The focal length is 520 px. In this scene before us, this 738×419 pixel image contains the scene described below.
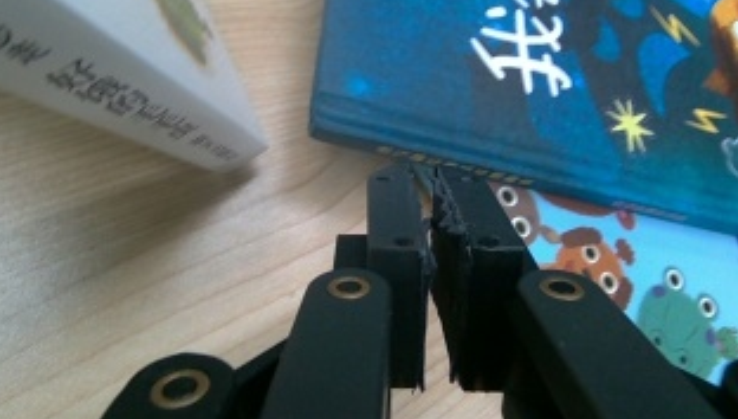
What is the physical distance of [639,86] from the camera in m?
0.170

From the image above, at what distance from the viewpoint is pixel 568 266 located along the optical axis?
14.9cm

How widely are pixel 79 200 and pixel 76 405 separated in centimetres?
5.0

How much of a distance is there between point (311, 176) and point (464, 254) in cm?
8.1

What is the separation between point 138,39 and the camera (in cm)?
7.7

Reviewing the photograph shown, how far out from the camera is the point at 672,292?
15.9 centimetres

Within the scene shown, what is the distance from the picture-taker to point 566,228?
153 mm

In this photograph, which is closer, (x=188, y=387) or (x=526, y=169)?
(x=188, y=387)

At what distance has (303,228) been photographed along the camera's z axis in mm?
148

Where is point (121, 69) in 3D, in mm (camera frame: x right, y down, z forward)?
(-36, -20, 74)

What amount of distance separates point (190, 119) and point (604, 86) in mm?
130

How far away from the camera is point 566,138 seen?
153 mm

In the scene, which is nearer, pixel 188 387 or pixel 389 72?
pixel 188 387

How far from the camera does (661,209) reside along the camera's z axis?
0.159m

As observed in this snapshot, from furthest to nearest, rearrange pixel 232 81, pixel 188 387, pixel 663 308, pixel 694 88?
1. pixel 694 88
2. pixel 663 308
3. pixel 232 81
4. pixel 188 387

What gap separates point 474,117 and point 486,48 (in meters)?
0.024

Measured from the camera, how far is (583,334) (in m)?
0.064

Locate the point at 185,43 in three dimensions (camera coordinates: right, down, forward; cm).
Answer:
(-3.7, -3.3, 10.2)

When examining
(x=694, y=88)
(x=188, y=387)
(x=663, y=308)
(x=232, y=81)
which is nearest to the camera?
(x=188, y=387)

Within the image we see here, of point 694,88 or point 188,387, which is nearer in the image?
point 188,387

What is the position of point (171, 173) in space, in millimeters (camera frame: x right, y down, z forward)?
(-54, -10, 140)

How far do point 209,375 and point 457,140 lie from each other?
0.322 feet

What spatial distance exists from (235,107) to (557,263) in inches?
3.87
